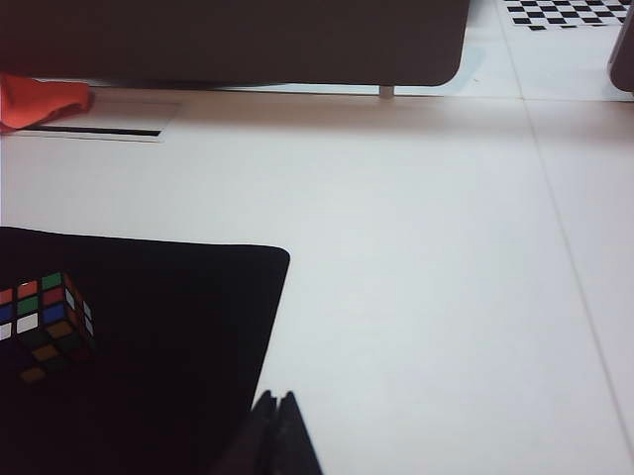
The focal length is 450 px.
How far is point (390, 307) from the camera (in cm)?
41.3
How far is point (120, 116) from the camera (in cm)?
69.4
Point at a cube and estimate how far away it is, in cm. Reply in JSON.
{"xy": [47, 324], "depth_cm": 34.7}
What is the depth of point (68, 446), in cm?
33.5
